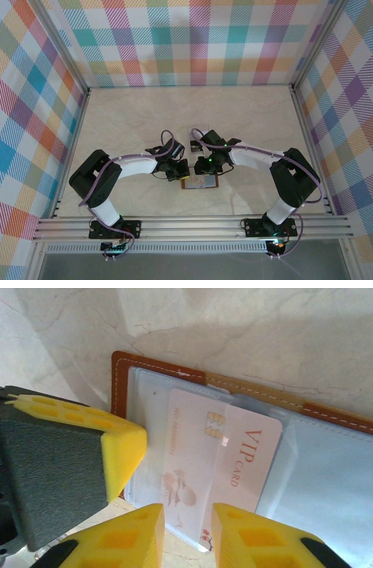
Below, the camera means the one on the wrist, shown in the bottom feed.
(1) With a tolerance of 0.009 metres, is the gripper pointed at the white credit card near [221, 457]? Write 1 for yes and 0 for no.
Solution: 0
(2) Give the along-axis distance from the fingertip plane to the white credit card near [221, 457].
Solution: 2.6 centimetres
